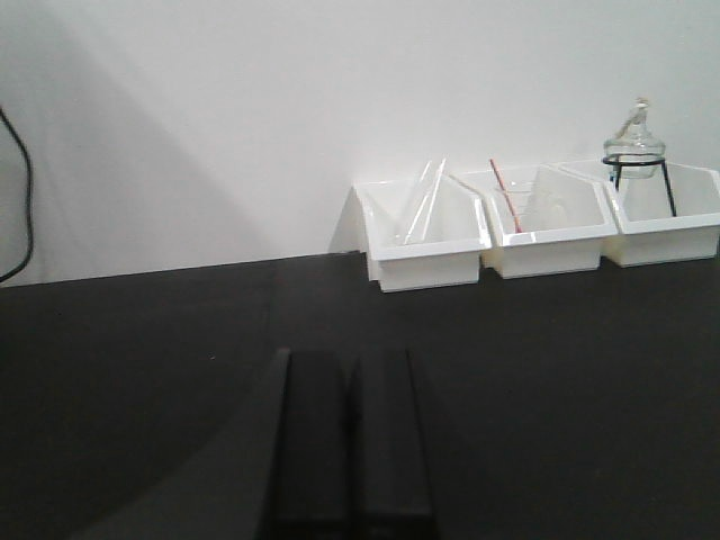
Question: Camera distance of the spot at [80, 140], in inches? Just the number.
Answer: 32.6

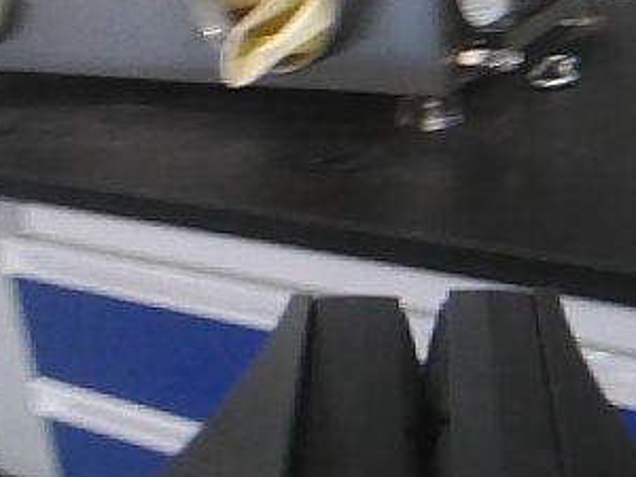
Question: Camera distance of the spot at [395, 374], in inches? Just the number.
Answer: 4.2

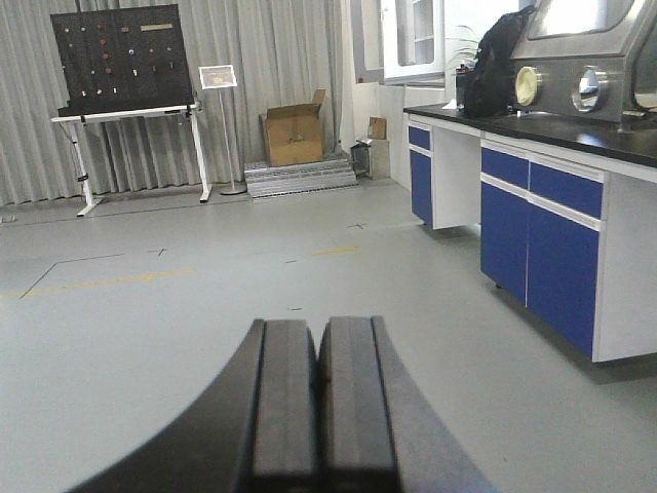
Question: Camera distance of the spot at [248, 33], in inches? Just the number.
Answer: 188.4

